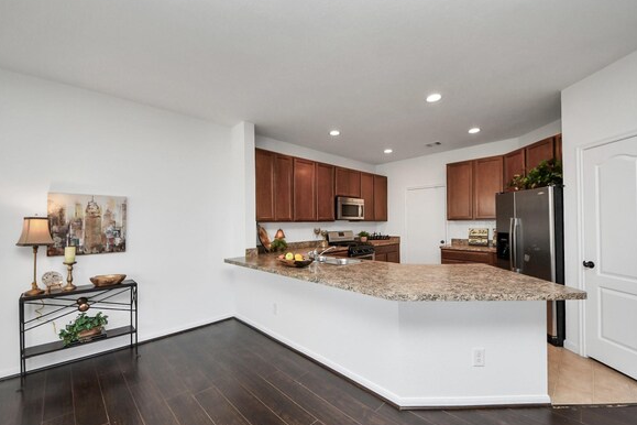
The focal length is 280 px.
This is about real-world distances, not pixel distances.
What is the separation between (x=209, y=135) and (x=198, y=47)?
5.46 ft

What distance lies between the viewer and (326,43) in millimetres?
2092

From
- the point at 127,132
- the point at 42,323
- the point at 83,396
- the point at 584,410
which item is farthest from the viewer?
the point at 127,132

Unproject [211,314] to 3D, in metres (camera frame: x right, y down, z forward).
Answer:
(-1.40, 1.35, 3.67)

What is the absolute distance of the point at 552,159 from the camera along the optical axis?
313 centimetres

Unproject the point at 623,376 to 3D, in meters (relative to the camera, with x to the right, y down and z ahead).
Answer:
(2.57, 1.38, 2.22)

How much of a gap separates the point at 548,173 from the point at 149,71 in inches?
165

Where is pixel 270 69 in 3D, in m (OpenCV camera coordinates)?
(-0.42, -1.24, 2.47)

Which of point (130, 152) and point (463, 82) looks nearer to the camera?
point (463, 82)

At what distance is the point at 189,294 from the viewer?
3.50m

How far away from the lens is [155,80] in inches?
105

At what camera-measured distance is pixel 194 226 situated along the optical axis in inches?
140

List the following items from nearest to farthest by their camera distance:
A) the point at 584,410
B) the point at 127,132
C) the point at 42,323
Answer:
the point at 584,410
the point at 42,323
the point at 127,132

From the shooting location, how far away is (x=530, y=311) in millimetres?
1900

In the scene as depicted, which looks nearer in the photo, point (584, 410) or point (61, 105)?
point (584, 410)

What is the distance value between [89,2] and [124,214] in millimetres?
1978

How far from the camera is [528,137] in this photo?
13.4 feet

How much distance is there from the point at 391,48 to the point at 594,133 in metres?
2.10

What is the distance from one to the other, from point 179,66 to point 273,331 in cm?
280

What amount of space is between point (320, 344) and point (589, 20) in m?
3.18

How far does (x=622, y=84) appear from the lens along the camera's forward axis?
2.27 m

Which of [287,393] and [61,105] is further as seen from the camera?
[61,105]

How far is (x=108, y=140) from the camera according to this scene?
3016 millimetres
